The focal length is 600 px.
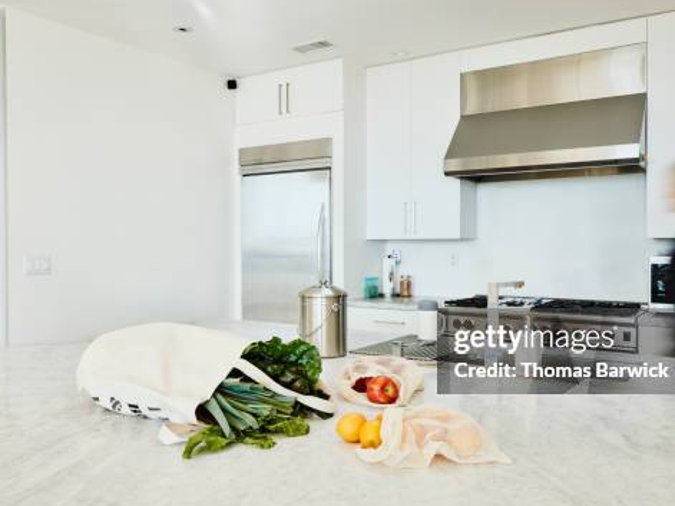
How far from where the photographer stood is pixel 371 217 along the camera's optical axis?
4.19 m

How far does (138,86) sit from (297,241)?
1402mm

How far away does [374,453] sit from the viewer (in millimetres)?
1012

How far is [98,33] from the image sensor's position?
3558 mm

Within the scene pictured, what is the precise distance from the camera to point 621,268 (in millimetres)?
3516

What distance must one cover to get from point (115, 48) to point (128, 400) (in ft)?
9.96

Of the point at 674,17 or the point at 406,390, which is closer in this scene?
the point at 406,390

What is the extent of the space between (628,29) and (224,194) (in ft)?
9.20

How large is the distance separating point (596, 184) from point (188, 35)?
2.59 meters

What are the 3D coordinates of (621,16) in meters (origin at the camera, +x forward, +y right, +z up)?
(3.18, 1.52, 1.27)

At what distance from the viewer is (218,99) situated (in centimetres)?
437

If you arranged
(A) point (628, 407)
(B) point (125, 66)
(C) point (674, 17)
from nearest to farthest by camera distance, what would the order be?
(A) point (628, 407), (C) point (674, 17), (B) point (125, 66)

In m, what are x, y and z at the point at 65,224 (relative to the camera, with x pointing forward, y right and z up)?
(3.43, -1.52, 0.16)

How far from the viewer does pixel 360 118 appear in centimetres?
414

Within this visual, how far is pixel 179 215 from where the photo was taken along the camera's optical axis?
13.5 ft

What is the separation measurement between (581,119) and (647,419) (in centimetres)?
247

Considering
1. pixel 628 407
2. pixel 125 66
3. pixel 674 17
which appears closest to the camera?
pixel 628 407

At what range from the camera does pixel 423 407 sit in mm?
1161

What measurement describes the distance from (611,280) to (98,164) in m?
3.12

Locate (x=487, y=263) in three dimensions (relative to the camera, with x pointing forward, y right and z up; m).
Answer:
(4.01, 1.01, -0.07)

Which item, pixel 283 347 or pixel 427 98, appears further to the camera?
pixel 427 98

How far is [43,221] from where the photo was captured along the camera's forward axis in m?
3.33
